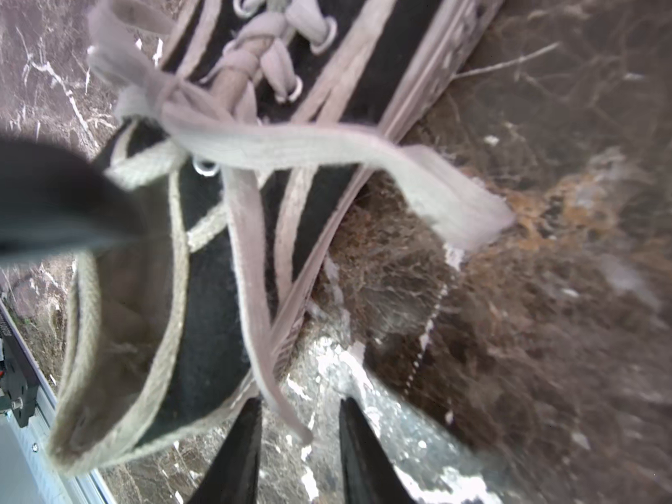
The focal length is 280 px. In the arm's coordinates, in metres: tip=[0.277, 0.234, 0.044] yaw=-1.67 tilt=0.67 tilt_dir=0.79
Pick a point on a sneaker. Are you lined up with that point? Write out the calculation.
Sneaker: at (187, 303)
Spot straight below the gripper: (337, 371)
Offset right in the picture ≈ -0.017 m
Offset up in the picture ≈ 0.040 m
Picture right, in the arm's axes = (cos(yaw), sin(yaw)) = (cos(-1.67), sin(-1.67)) = (-0.099, -0.995)
Picture up, in the arm's axes = (-sin(yaw), cos(yaw)) = (0.995, -0.099)
Move = offset right × picture right + offset up × picture up = -0.017 × (-0.099, -0.995) + 0.040 × (0.995, -0.099) = (0.041, 0.013) m
Goal = tip + move = (0.277, 0.234) + (0.041, 0.013) = (0.318, 0.247) m
Distance to move = √(0.041² + 0.013²) = 0.043 m
Lined up (within 0.02 m)? 0.043 ≥ 0.02, so no
